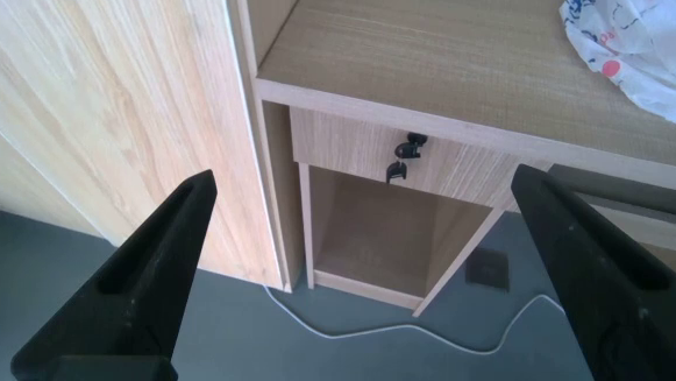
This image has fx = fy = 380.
Distance of the spot at (311, 280) relative to the bag @ (641, 39)? Don't guess: give 'null' if it isn't shown.
Answer: 28.5 inches
The spot at (674, 332) and the spot at (293, 28): which is further from the camera?
Answer: the spot at (293, 28)
